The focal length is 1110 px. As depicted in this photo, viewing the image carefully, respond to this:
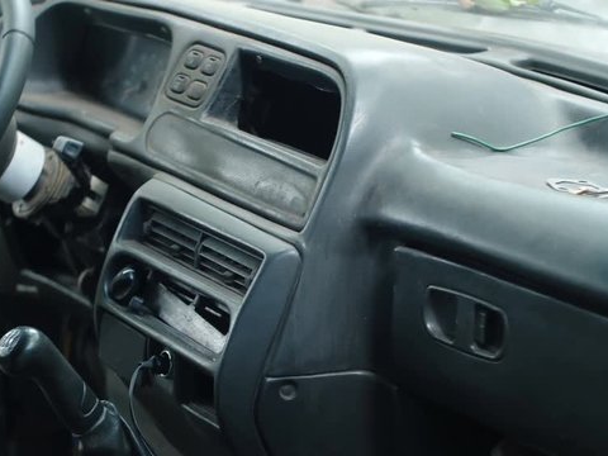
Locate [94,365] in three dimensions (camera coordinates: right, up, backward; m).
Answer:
(-0.39, -0.26, -2.07)

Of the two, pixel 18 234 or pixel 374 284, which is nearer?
pixel 374 284

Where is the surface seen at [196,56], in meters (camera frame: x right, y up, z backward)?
(-0.16, 0.26, -1.66)

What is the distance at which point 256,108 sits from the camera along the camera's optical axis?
1642 mm

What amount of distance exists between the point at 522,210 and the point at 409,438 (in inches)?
15.0

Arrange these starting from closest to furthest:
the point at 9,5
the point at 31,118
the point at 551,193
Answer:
the point at 551,193 → the point at 9,5 → the point at 31,118

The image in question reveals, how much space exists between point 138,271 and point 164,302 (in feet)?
0.21

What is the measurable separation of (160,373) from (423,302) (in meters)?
0.39

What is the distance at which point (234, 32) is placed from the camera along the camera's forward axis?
1.62m

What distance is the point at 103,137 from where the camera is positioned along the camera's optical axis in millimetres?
1792

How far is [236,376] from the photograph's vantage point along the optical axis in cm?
133

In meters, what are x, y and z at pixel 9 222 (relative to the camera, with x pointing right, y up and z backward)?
(-0.54, 0.01, -2.03)

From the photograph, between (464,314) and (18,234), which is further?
(18,234)

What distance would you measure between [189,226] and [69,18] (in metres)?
0.75

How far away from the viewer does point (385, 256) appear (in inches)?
52.8

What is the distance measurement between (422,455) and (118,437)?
15.5 inches

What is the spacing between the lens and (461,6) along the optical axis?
2083 mm

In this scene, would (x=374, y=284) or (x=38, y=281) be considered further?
(x=38, y=281)

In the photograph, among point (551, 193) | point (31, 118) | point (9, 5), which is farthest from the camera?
point (31, 118)

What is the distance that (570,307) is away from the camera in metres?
1.16

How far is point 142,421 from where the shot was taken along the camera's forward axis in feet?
5.39

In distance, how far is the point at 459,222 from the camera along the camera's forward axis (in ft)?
4.11

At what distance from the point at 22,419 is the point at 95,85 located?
683mm
